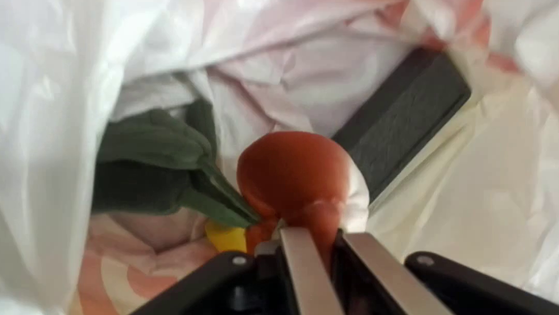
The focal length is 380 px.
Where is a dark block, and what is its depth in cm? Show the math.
Position in the image: (403, 115)
Edge pixels: (373, 93), (426, 145)
Size in pixels = sqrt((426 - 373)^2 + (145 - 93)^2) = 74 px
True size ≈ 6.3 cm
Depth = focal length * true size / size in pixels = 380 * 6.3 / 74 = 32.4 cm
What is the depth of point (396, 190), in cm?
34.3
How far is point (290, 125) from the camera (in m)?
0.285
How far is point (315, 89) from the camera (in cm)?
28.3
